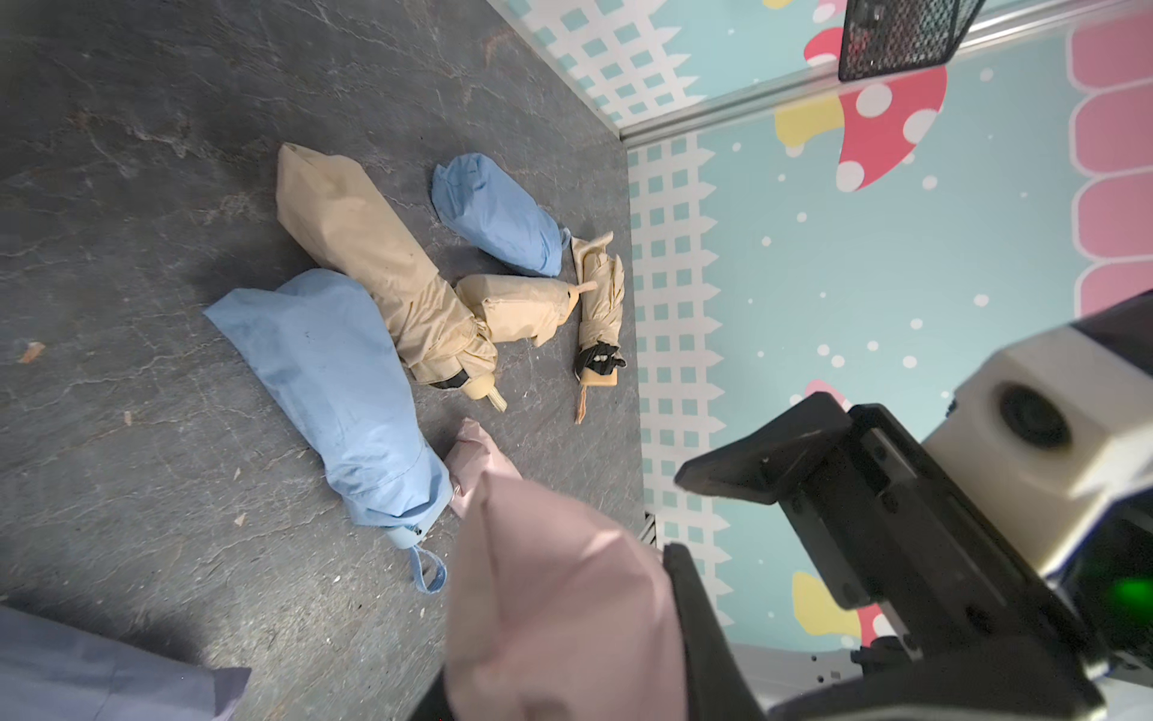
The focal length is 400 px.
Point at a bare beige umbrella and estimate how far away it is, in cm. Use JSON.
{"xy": [334, 211], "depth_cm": 22.5}
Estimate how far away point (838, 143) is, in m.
0.661
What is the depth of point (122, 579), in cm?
18.2
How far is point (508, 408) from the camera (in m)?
0.432
